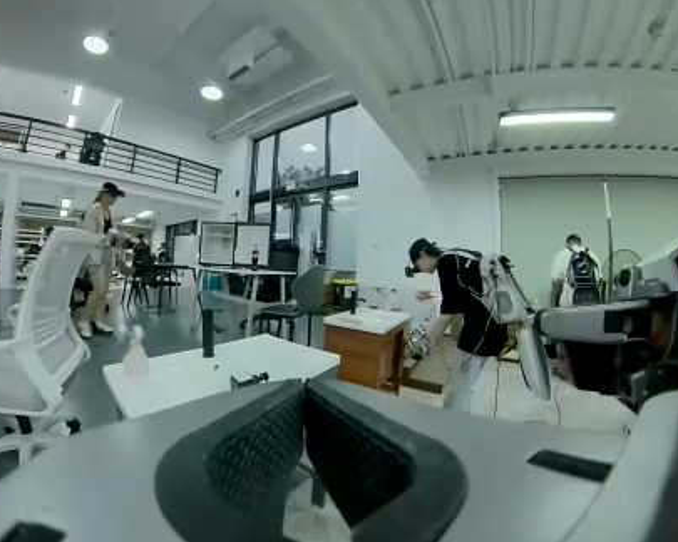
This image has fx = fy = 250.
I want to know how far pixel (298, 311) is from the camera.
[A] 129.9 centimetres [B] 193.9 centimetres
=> [B]
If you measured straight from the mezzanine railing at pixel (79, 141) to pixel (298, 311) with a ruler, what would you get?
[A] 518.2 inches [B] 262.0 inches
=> [B]
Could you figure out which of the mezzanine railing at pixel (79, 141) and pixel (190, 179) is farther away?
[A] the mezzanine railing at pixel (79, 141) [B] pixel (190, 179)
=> [B]
